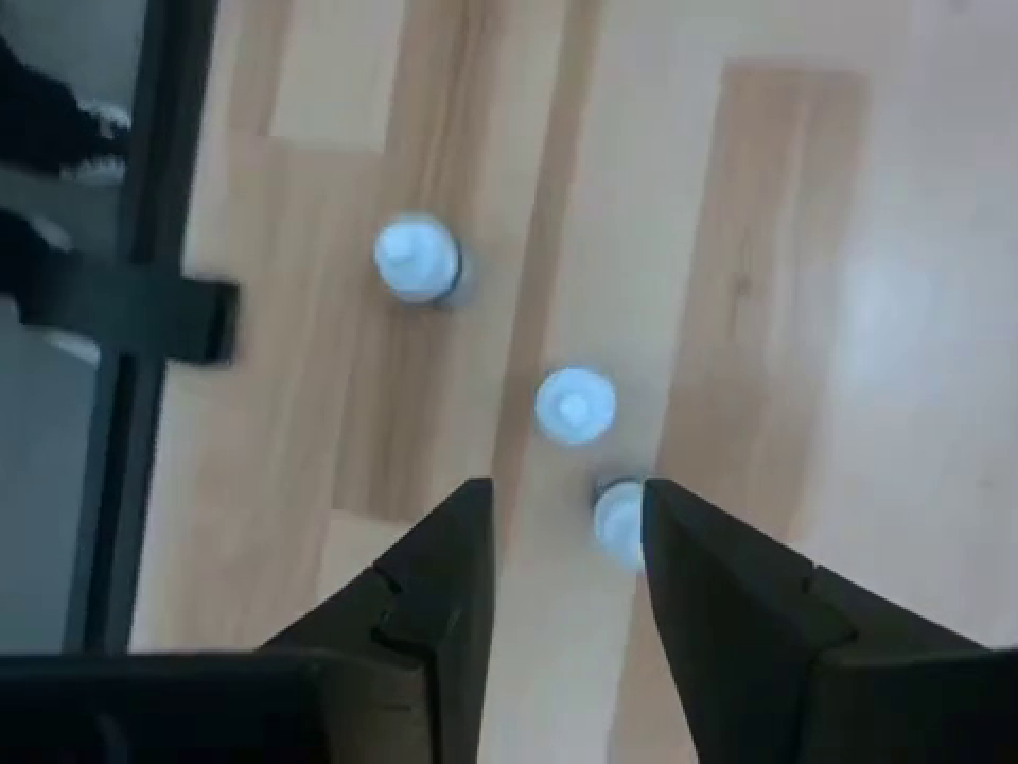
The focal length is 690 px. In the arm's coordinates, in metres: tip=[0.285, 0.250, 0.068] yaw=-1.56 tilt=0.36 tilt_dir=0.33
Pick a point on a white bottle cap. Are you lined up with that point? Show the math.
White bottle cap: at (620, 499)
Spot straight below the gripper: (576, 450)
Error right in the picture: about 0.010 m
Error up in the picture: about -0.007 m
Picture right, in the arm's axes = (cos(yaw), sin(yaw)) = (cos(-1.56), sin(-1.56)) = (0.011, -1.000)
Picture up, in the arm's axes = (-sin(yaw), cos(yaw)) = (1.000, 0.011)
Move = error right * picture right + error up * picture up = 0.010 * (0.011, -1.000) + (-0.007) * (1.000, 0.011) = (-0.007, -0.010) m
Target = tip + move = (0.285, 0.250) + (-0.007, -0.010) = (0.278, 0.240) m
Length of the move = sqrt((-0.007)^2 + (-0.010)^2) = 0.012 m
Lined up (within 0.02 m)? 0.012 < 0.02, so yes
